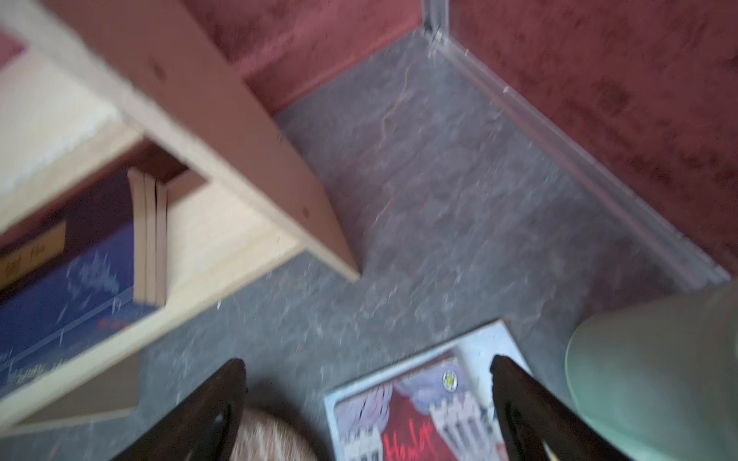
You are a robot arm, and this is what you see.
end effector to the red-covered picture book at x=418, y=415 axial (cm) = 7.6
end effector to the dark blue book at x=67, y=288 axial (cm) = 11.0
lateral correction for the dark blue book at x=67, y=288 = left
up/down move to align with the red-covered picture book at x=418, y=415 (tool frame) (cm; use signs: + is up) = -15.9
the red-covered picture book at x=418, y=415 left-right offset (cm; positive means left) = -4.8
